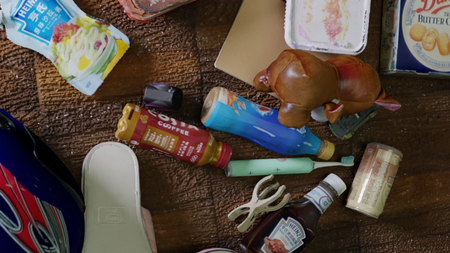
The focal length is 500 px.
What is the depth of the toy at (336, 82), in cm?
75.3
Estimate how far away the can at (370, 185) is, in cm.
81.9
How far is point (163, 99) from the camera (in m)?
0.722
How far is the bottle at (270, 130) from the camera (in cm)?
77.5
